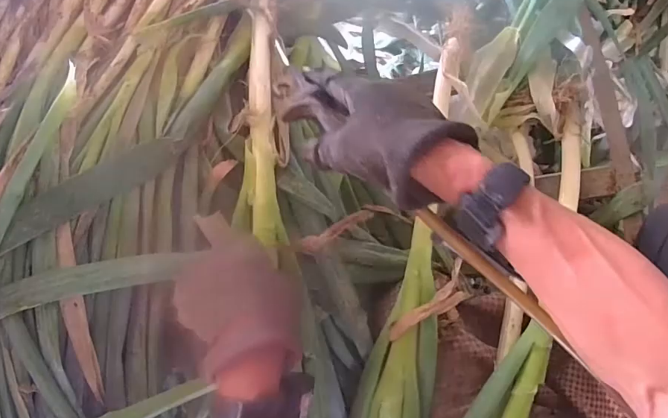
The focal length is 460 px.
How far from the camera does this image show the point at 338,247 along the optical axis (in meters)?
0.46

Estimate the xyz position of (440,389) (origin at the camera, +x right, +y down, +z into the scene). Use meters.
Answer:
(0.110, 0.182, 0.431)

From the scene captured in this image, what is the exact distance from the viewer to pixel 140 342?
397mm

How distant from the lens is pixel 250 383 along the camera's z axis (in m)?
0.31

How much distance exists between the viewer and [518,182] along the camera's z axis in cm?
26.6

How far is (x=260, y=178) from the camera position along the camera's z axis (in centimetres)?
44.3

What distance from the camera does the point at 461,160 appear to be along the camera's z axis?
286 millimetres

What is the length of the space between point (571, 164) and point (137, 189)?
0.50 m

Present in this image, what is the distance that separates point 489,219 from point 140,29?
416 mm

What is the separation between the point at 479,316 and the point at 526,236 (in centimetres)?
24.0

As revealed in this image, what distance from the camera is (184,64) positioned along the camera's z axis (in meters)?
0.49

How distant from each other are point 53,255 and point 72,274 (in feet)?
0.09

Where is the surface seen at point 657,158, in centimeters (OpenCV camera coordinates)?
(59.2, -10.2, 67.9)

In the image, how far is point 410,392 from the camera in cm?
42.6

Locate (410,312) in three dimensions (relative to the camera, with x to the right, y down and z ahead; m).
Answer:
(0.076, 0.101, 0.438)

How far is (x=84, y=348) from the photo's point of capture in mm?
379
